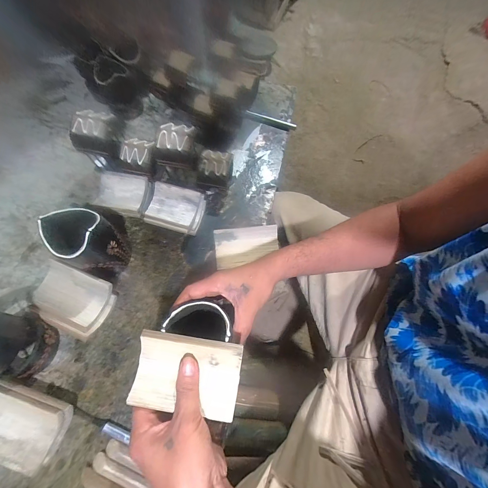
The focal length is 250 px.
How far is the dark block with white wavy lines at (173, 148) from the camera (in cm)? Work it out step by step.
Edges: (172, 123), (173, 166)
Actual span ≈ 7.5 cm
Span in pixels = √((173 - 172)² + (166 - 123)²) = 43 px
Distance from the camera = focal length × actual span / span in pixels = 250 × 7.5 / 43 = 43.6 cm
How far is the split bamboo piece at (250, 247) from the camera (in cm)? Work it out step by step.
Edges: (214, 250), (278, 244)
Actual span ≈ 11.6 cm
Span in pixels = √((278 - 214)² + (250 - 244)²) = 64 px
Distance from the camera = focal length × actual span / span in pixels = 250 × 11.6 / 64 = 45.3 cm
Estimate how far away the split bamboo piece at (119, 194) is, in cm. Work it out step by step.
Edges: (98, 185), (151, 198)
Actual span ≈ 10.3 cm
Span in pixels = √((151 - 98)² + (198 - 185)²) = 55 px
Distance from the camera = focal length × actual span / span in pixels = 250 × 10.3 / 55 = 46.8 cm
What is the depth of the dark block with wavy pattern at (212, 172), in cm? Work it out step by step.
Edges: (208, 149), (208, 190)
Actual span ≈ 7.9 cm
Span in pixels = 190 - 149 = 41 px
Distance from the camera = focal length × actual span / span in pixels = 250 × 7.9 / 41 = 48.2 cm
